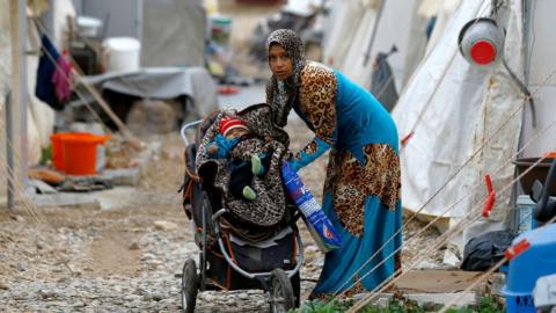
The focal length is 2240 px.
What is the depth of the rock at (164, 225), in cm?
1976.6
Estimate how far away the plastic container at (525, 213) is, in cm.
1166.4
